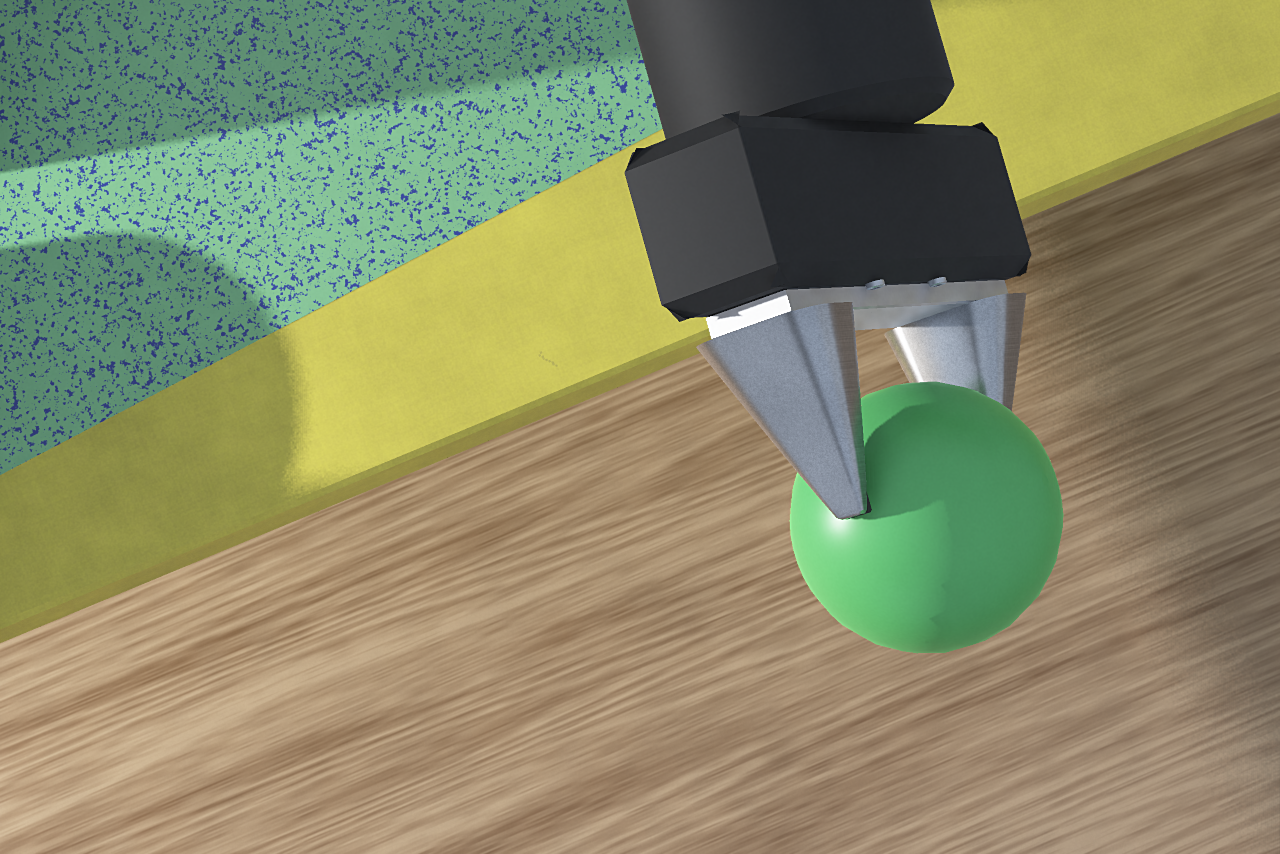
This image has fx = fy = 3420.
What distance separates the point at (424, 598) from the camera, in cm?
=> 176.8 cm
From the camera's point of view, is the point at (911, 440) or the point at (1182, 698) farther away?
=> The point at (1182, 698)
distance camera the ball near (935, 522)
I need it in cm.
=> 80.8 cm
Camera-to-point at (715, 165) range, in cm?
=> 78.6 cm
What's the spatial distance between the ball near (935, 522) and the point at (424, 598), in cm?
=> 97.9 cm
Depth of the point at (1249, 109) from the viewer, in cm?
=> 114.7 cm
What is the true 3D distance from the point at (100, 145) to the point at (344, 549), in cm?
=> 65.6 cm
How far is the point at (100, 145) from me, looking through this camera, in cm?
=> 113.5 cm
